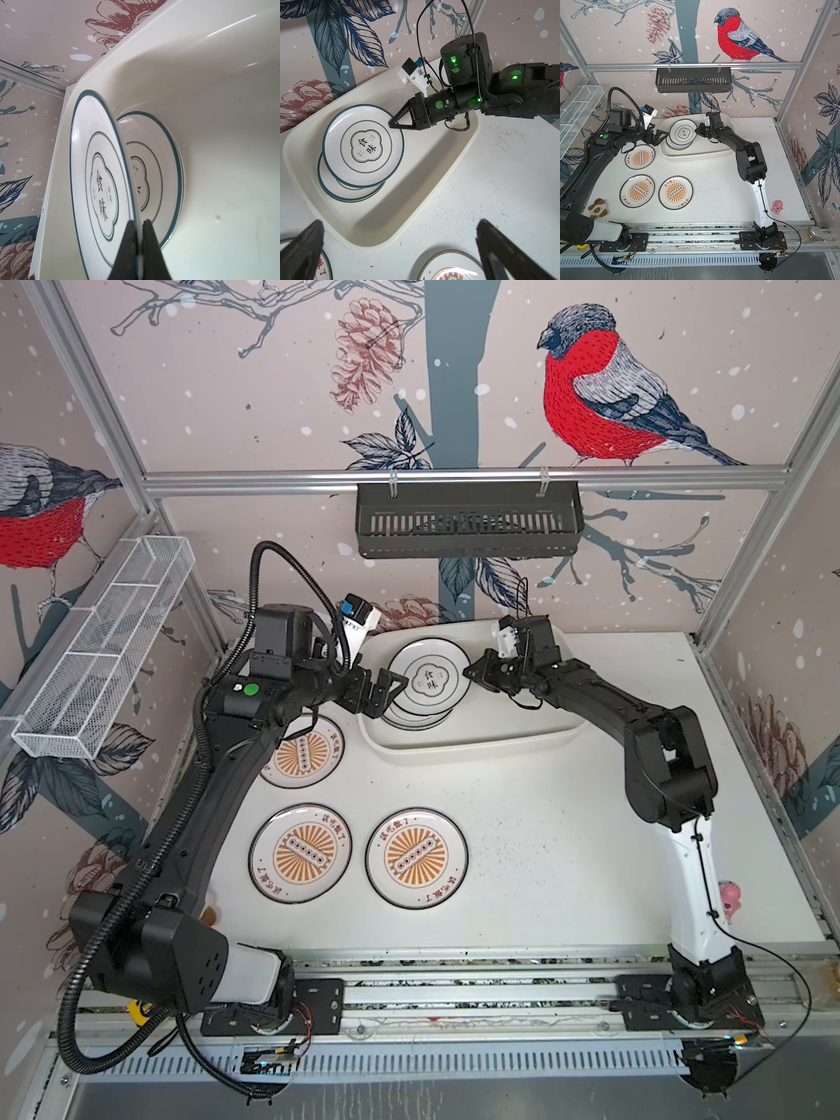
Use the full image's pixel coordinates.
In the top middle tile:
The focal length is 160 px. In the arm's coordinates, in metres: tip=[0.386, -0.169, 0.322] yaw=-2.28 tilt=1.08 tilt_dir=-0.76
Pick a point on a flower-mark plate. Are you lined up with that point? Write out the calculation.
Flower-mark plate: pixel (363, 145)
Going straight down, the gripper lands at: (387, 245)
Gap right in the picture ≈ -0.061 m
Gap up in the picture ≈ 0.183 m
Picture right, in the arm's axes = (cos(yaw), sin(yaw)) = (cos(-2.28), sin(-2.28)) = (-0.651, -0.759)
Picture up, in the arm's axes = (-sin(yaw), cos(yaw)) = (0.759, -0.651)
Move = gap right × picture right + gap up × picture up = -0.061 × (-0.651, -0.759) + 0.183 × (0.759, -0.651) = (0.179, -0.073) m
New position = tip + move = (0.386, -0.169) + (0.179, -0.073) = (0.565, -0.242) m
Distance to move = √(0.179² + (-0.073)²) = 0.193 m
Lined up (within 0.02 m)? 0.193 ≥ 0.02, so no
